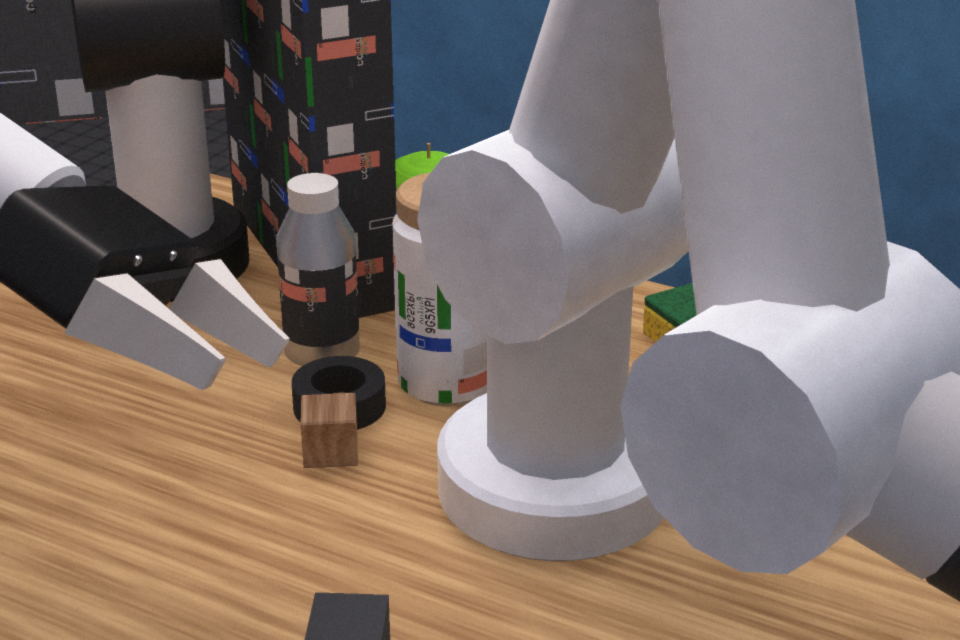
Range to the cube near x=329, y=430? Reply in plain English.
The distance between the lens and the cube near x=329, y=430 is 33.3 inches.
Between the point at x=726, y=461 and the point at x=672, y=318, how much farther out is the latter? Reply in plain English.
Relative to the camera, the point at x=672, y=318 is deeper than the point at x=726, y=461 by 15.6 inches.
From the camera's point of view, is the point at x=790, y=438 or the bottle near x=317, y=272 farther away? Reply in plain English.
Given the bottle near x=317, y=272 and the point at x=790, y=438, the farther one from the lens is the bottle near x=317, y=272.
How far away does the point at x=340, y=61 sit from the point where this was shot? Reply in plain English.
The camera's distance to the point at x=340, y=61 comes out to 36.2 inches.
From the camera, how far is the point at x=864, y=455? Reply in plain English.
The estimated depth of the point at x=864, y=455 from the camera is 20.9 inches.
